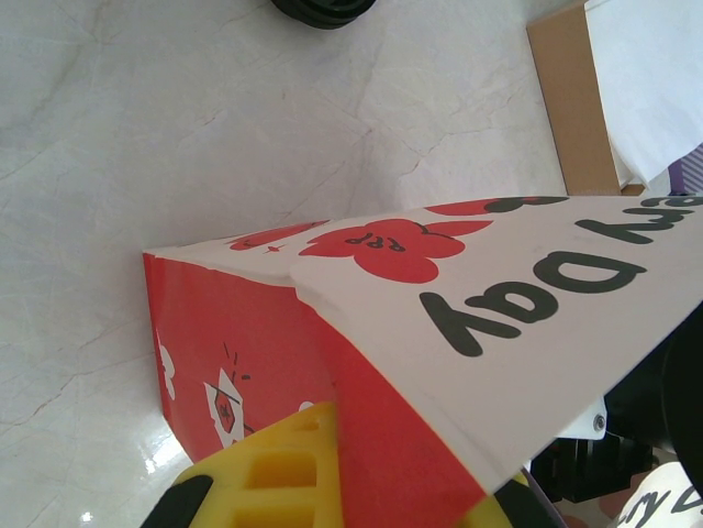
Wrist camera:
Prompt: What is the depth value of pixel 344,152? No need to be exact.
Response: Around 33 cm.

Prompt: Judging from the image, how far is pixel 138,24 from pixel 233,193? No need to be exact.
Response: Around 11 cm.

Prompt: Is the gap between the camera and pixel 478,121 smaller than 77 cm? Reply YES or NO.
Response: YES.

